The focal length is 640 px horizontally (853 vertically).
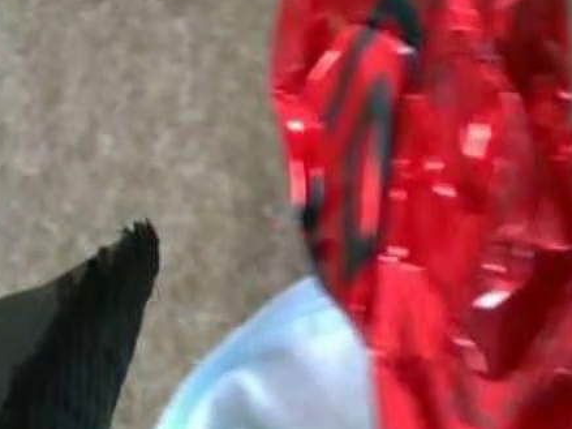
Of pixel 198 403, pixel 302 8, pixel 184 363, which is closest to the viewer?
pixel 302 8

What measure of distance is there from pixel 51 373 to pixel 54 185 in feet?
0.364

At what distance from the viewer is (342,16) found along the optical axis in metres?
0.104

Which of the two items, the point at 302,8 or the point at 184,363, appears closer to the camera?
the point at 302,8

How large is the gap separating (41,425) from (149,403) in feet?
0.303

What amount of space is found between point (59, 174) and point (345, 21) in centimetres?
11.6

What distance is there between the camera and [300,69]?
112 millimetres

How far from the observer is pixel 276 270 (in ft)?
0.522

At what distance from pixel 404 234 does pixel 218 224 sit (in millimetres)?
83

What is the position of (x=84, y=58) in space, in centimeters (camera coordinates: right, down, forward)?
(-5.5, -3.3, 18.7)

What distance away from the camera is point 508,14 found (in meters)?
0.088

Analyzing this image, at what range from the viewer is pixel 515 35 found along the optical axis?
3.48 inches

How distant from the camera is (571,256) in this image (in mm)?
80

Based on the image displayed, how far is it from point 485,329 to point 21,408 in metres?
0.059

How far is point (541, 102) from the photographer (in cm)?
8.8

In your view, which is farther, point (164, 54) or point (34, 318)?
point (164, 54)

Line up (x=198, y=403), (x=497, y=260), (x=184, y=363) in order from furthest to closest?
(x=184, y=363)
(x=198, y=403)
(x=497, y=260)

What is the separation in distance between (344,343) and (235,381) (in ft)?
0.085

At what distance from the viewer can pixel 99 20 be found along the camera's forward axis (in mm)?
184

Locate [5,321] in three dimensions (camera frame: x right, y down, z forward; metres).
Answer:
(-0.039, 0.011, 0.094)

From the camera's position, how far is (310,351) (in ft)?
0.453

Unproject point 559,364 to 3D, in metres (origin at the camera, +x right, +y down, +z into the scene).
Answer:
(0.036, 0.015, 0.078)

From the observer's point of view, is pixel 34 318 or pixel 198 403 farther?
pixel 198 403
